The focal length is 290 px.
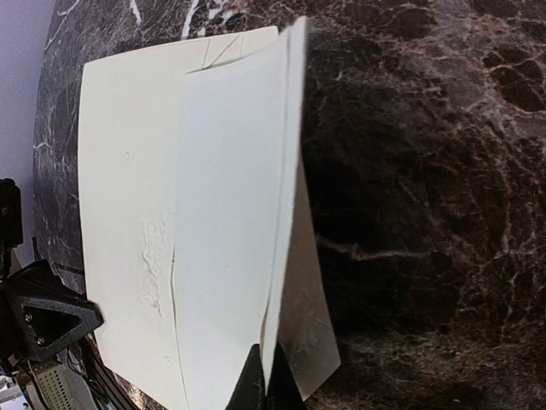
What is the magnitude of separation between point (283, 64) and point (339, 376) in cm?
10.9

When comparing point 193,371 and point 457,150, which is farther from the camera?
point 193,371

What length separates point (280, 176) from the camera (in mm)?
91

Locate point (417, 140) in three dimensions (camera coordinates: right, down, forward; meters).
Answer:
(0.040, -0.017, 0.069)

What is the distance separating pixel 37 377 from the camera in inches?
18.26

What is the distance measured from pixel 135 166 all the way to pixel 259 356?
10.9cm

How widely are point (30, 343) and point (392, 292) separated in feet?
0.787

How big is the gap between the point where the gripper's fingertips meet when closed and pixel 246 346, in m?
0.014

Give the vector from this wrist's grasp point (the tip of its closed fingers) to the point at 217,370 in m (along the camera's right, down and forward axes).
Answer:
(-0.023, 0.026, 0.028)

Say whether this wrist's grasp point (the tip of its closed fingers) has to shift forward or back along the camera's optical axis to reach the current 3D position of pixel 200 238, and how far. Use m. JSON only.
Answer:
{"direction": "forward", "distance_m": 0.022}

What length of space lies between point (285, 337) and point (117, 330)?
5.81 inches

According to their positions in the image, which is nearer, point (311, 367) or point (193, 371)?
point (311, 367)

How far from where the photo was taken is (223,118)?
103mm

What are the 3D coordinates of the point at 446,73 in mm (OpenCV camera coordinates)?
(48, -35, 61)

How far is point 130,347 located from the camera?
17.2 centimetres

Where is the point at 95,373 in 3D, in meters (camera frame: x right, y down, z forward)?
(-0.220, 0.218, 0.293)

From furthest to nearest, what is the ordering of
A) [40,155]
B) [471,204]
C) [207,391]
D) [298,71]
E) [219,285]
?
1. [40,155]
2. [207,391]
3. [219,285]
4. [298,71]
5. [471,204]

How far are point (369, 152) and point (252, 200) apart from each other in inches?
1.61

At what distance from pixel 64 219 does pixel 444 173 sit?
0.330 m

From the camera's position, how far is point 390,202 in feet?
0.248

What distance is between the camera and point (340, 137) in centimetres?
8.2

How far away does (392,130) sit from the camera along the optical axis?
73 mm

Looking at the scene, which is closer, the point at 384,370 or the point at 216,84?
the point at 384,370

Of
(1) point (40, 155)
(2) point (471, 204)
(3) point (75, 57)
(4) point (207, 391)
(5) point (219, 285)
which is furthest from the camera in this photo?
(1) point (40, 155)

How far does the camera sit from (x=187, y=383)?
0.143 m

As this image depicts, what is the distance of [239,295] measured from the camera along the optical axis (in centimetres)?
10.5

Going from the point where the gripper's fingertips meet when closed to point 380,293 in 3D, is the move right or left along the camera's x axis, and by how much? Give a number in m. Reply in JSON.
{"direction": "right", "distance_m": 0.034}
